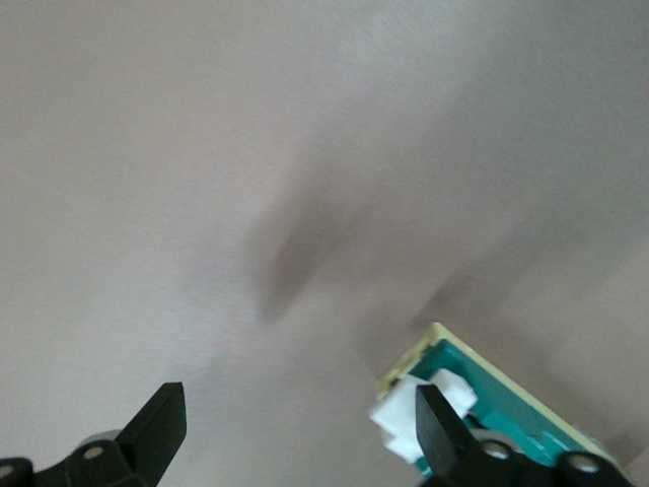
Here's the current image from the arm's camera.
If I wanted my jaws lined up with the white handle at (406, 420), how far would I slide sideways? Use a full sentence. The lateral shift required before the jaws line up with the white handle at (406, 420) is 4.2 centimeters right.
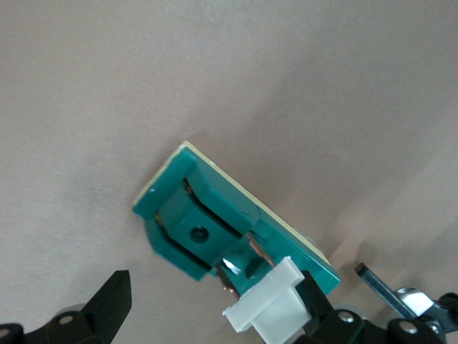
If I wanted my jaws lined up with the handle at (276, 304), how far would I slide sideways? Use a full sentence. The lateral shift required before the jaws line up with the handle at (276, 304) is 3.1 centimeters right.
